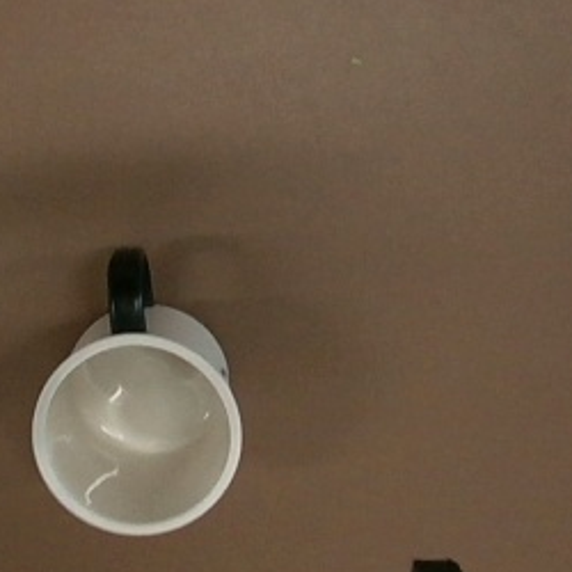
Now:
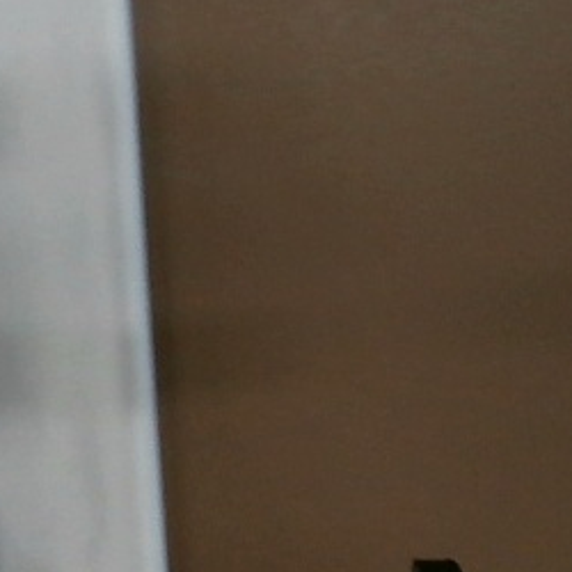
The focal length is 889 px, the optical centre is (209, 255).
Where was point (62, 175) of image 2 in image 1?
out of view
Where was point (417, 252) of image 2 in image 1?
[24, 232]
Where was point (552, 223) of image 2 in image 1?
[119, 206]
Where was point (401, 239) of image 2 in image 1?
[11, 223]
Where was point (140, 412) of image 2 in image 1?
out of view
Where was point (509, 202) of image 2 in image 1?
[85, 193]
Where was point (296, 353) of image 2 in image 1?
out of view
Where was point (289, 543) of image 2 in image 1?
out of view
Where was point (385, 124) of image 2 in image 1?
out of view
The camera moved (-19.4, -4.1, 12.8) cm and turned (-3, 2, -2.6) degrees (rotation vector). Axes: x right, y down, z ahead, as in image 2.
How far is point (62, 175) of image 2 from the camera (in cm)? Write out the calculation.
In image 1: out of view, so can't triangulate
Estimated depth: about 33.2 cm
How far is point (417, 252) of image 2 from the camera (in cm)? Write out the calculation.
In image 1: (24, 232)
Lens distortion: small
With the camera's turn undone = (24, 232) rotated by (3, -2, 2.6) degrees = (-7, 176)
Disparity in x = -7 - 417 = -424 px
Pixels from centre = -7 - 209 = -216 px
Depth = (focal length * move right - pixels from centre * move ahead) / disparity = (889 * (-19.4) - (-216) * 12.8) / (-424) = (-17246.6 - (-2764.8)) / (-424) = -14481.8 / (-424) = 34.2 cm
